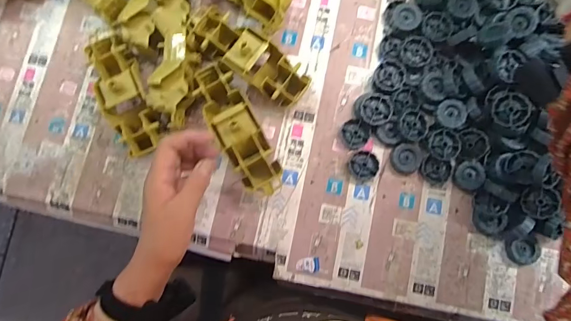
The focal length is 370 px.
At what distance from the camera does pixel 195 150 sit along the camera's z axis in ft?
1.35

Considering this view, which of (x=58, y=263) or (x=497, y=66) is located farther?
(x=58, y=263)

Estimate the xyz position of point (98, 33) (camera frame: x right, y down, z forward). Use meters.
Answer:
(-0.251, -0.171, 0.490)

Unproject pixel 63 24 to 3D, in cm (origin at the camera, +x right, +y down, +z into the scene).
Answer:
(-32.5, -19.8, 53.4)

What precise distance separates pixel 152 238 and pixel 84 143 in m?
0.23

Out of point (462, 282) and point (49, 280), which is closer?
point (462, 282)

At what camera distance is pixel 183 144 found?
388 millimetres

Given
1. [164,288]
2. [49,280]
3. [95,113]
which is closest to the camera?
[164,288]

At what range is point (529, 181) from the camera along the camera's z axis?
44.2 cm

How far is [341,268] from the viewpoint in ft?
1.54

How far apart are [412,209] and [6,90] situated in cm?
59.3

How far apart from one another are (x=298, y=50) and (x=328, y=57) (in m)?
0.04

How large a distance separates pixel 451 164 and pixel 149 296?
1.292 ft

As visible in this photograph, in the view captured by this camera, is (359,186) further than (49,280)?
No

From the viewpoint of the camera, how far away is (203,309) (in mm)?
509

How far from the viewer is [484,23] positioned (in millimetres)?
491

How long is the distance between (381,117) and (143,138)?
0.31m

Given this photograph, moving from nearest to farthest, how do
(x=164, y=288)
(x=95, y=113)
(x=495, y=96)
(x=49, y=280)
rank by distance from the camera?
(x=164, y=288)
(x=495, y=96)
(x=95, y=113)
(x=49, y=280)

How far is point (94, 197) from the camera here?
0.49m

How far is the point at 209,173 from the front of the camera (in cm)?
39.1

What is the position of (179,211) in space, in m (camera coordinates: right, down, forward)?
(-0.106, 0.051, 0.367)

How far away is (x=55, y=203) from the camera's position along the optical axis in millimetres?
501

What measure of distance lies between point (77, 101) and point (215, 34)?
223 millimetres
